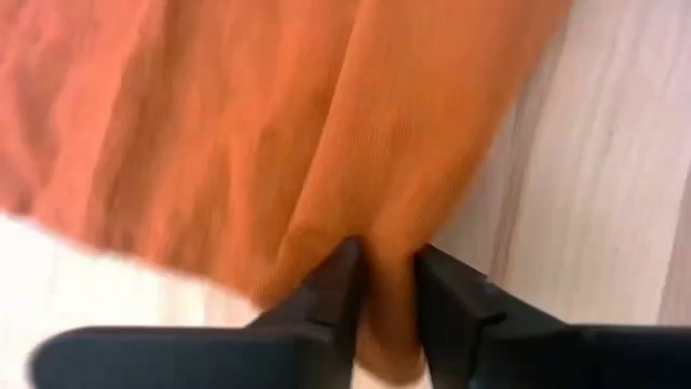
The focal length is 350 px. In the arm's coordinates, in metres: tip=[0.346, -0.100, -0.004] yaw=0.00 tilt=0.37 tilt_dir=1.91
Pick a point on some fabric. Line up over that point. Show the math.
Fabric: pixel (235, 131)
Where the gripper would land: (380, 258)
Offset right in the picture ≈ -0.051 m
Offset up in the picture ≈ 0.042 m
Picture right, in the arm's axes = (cos(yaw), sin(yaw)) = (cos(0.00), sin(0.00)) = (1.000, 0.000)
Picture up, in the arm's axes = (-sin(yaw), cos(yaw)) = (0.000, 1.000)
Move = offset right × picture right + offset up × picture up = -0.051 × (1.000, 0.000) + 0.042 × (0.000, 1.000) = (-0.051, 0.042) m
Target = tip + move = (0.346, -0.100) + (-0.051, 0.042) = (0.295, -0.058) m
Length of the move = √((-0.051)² + 0.042²) = 0.066 m
Lined up before the move (within 0.02 m)? 0.066 ≥ 0.02, so no
